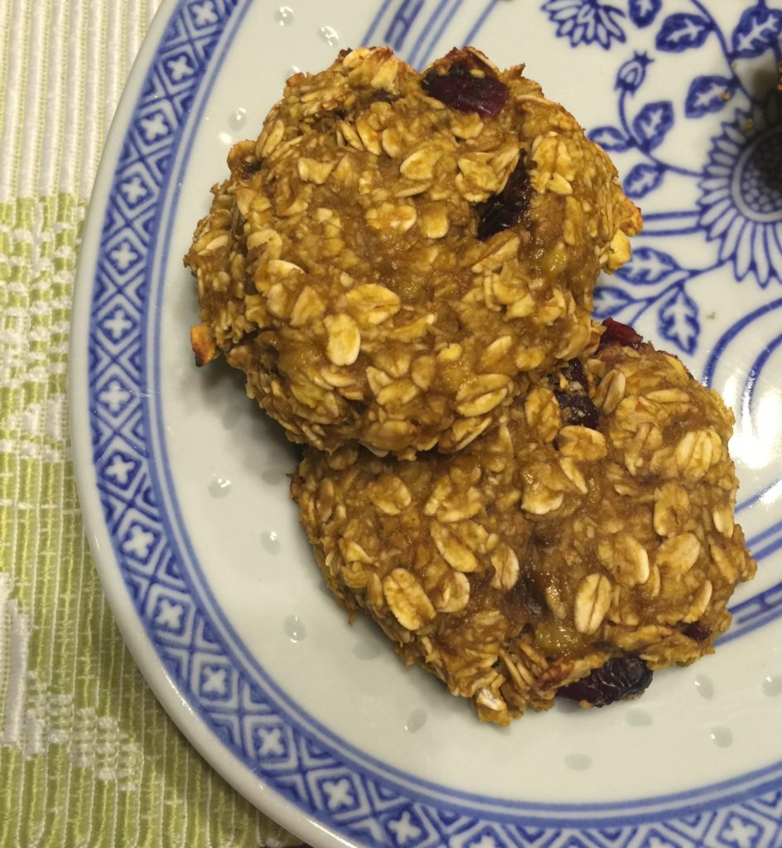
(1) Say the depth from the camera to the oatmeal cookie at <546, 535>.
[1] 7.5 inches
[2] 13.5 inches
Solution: [1]
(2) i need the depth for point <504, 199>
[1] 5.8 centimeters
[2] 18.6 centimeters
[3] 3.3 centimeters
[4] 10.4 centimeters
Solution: [2]
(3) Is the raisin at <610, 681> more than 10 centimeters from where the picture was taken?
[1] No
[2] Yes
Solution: [2]
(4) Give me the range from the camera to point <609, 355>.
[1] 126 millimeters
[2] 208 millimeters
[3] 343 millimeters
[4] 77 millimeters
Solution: [2]
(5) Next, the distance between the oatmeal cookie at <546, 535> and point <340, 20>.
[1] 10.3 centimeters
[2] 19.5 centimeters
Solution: [1]
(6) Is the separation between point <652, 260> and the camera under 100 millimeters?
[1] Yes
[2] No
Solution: [2]
